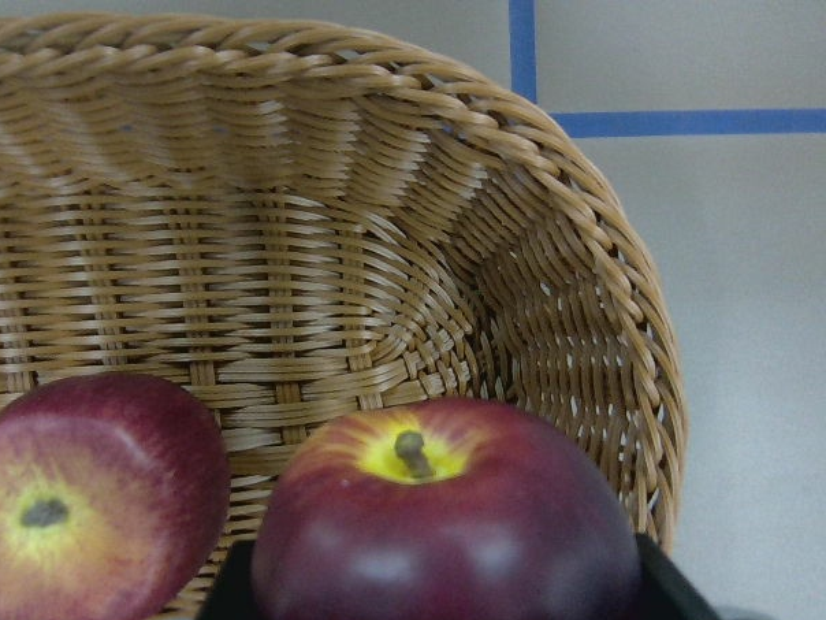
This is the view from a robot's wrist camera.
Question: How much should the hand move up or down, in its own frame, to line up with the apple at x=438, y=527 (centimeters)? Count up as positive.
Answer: +2.7

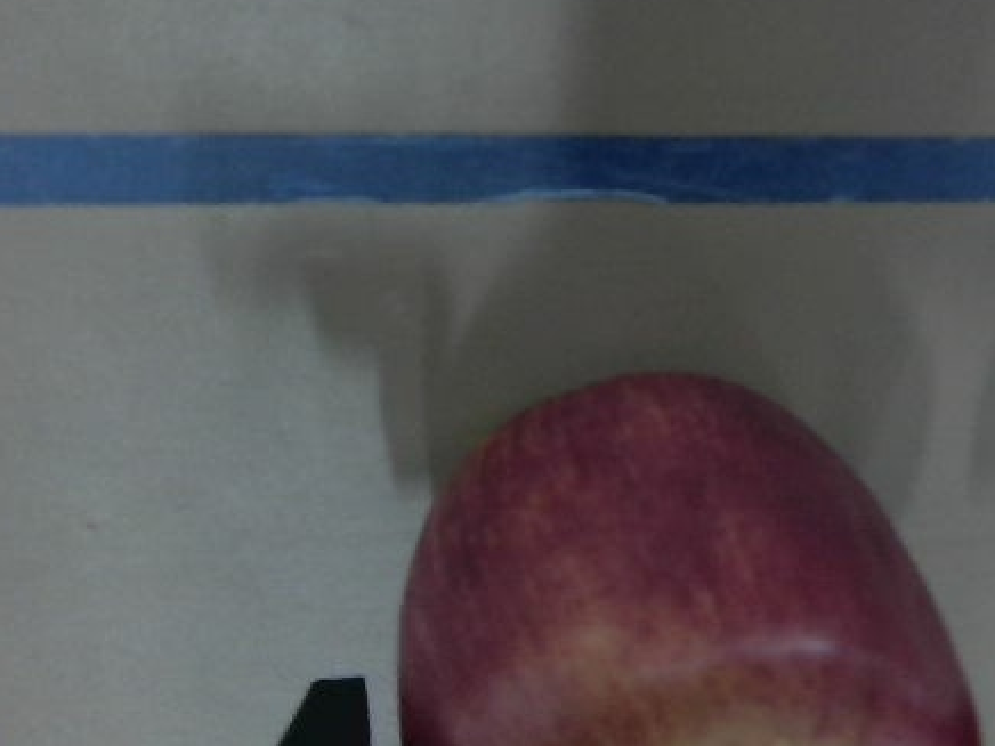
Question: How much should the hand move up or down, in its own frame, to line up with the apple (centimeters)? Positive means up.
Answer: +2.7

